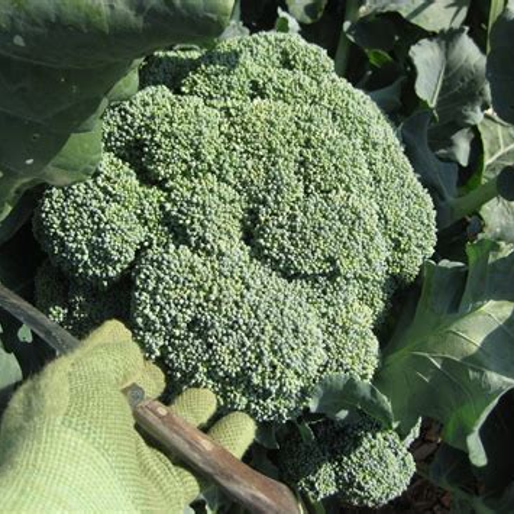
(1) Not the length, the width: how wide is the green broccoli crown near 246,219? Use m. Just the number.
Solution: 0.190
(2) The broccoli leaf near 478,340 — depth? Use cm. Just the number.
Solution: 63.4
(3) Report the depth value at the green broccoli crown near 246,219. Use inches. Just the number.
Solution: 25.5
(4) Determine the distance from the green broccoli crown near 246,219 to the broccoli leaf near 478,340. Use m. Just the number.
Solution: 0.129
